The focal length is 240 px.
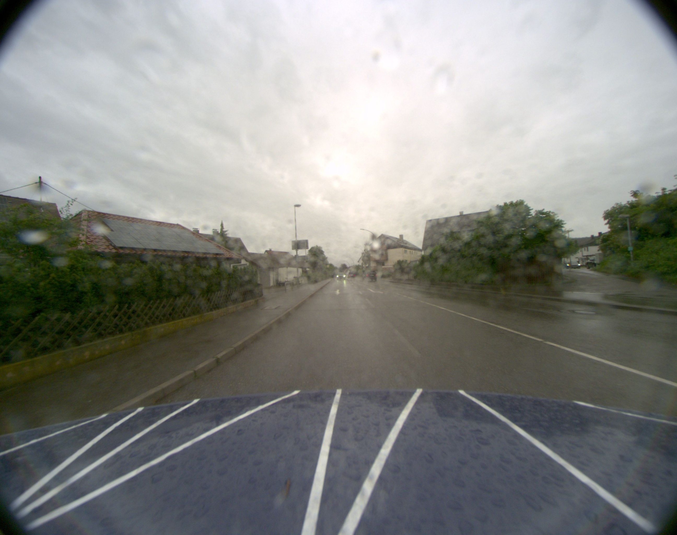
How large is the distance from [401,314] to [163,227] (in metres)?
15.3

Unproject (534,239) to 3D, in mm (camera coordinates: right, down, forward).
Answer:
(11500, -1780, 14040)

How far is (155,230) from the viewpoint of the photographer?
544 inches

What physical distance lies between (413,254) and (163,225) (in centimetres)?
6217

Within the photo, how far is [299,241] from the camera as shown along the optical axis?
22.6 meters

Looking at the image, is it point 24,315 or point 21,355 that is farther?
point 24,315

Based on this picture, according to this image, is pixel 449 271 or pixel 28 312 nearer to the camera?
pixel 28 312

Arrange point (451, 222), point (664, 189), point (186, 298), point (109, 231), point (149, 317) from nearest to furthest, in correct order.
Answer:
1. point (149, 317)
2. point (186, 298)
3. point (109, 231)
4. point (664, 189)
5. point (451, 222)

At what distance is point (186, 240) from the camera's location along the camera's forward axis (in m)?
14.4

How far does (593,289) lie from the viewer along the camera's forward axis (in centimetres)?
1227

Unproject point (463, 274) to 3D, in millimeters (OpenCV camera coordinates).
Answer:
(9665, 382, 18605)

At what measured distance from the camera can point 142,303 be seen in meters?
5.43

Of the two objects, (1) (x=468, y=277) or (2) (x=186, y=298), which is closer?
(2) (x=186, y=298)

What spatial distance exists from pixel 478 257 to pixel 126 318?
18.9 m

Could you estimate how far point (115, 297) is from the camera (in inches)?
196

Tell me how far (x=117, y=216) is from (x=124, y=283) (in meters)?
11.8

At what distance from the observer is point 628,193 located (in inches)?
810

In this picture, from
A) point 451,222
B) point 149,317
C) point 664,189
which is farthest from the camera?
point 451,222

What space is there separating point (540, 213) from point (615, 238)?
35.4ft

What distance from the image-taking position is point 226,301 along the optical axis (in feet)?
27.6

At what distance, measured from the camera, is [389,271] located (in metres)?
46.5

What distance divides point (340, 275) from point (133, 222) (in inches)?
1480

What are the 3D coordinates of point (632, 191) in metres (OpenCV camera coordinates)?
(25.04, -6.75, 20.32)
